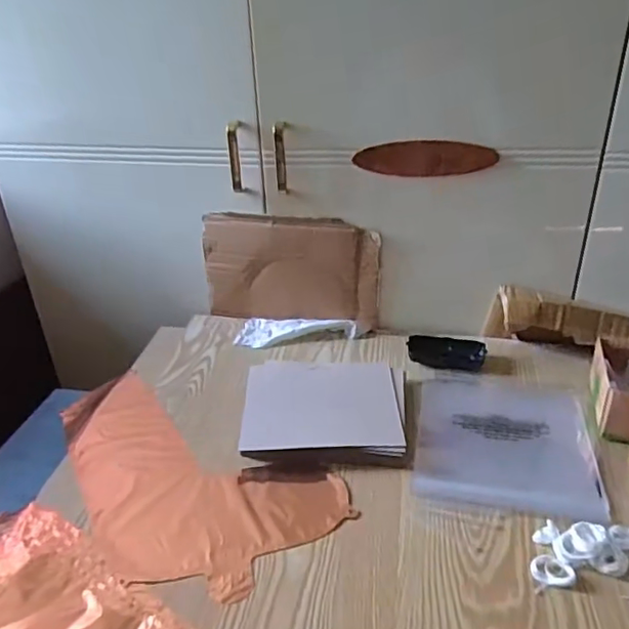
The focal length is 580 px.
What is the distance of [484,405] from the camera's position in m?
0.757

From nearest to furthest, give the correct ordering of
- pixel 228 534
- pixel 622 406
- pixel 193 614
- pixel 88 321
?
pixel 193 614 → pixel 228 534 → pixel 622 406 → pixel 88 321

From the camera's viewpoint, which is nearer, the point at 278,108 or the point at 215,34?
the point at 278,108

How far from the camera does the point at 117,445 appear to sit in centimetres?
72.3

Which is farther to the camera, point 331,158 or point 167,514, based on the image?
point 331,158

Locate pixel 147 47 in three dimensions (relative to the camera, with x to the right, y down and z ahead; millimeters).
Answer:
(-295, -470, 1013)

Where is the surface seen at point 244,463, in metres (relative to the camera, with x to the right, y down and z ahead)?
(-0.082, 0.175, 0.674)

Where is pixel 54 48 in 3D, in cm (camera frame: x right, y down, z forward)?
(-43.7, -44.7, 96.8)

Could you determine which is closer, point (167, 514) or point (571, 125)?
point (167, 514)

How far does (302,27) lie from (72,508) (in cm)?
64.2

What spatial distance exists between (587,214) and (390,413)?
40.0 cm

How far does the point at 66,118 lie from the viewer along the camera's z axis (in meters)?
1.006

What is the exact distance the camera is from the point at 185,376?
2.753 feet

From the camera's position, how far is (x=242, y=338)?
0.917 meters

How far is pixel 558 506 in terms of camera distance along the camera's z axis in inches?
23.95

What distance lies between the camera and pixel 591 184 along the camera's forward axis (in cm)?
78.3

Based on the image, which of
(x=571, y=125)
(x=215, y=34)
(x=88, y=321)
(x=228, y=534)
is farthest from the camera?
(x=88, y=321)

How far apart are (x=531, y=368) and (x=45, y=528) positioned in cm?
64.5

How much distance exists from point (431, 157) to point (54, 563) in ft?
2.210

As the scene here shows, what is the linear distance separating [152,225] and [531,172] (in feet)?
2.168

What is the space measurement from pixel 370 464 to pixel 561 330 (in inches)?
14.73

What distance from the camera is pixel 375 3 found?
722 mm

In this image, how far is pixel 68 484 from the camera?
0.665m
